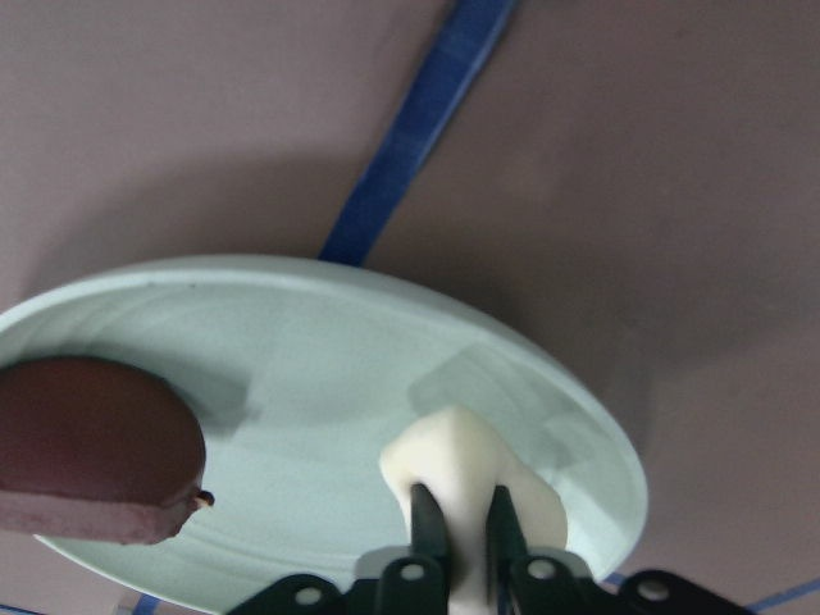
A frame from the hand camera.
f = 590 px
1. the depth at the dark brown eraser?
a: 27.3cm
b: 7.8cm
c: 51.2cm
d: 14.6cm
d: 14.6cm
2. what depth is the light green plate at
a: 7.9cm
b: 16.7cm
b: 16.7cm
